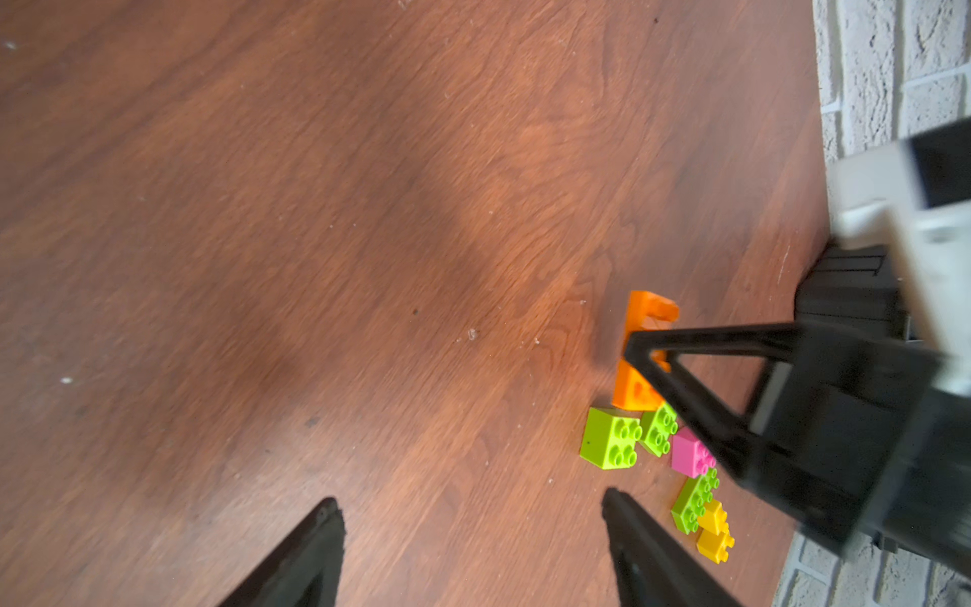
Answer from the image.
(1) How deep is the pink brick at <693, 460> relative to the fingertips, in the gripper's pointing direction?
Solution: That'd be 5.5 in.
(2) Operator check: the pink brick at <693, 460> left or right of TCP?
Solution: For the pink brick at <693, 460>, it's right.
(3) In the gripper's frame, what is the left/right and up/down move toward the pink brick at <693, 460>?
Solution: It's 7.1 in right and 5.7 in down in the gripper's frame.
